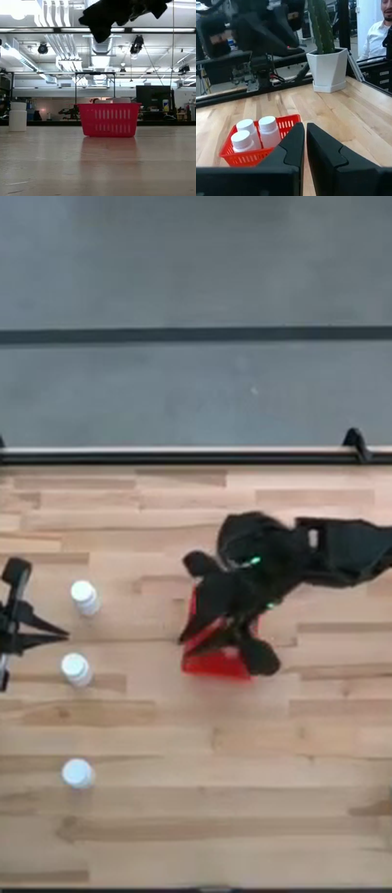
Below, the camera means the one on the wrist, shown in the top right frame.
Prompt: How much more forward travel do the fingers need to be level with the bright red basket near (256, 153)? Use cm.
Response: Around 15.7 centimetres to go.

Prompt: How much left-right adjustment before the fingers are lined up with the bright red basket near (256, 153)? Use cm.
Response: Approximately 6.7 centimetres left.

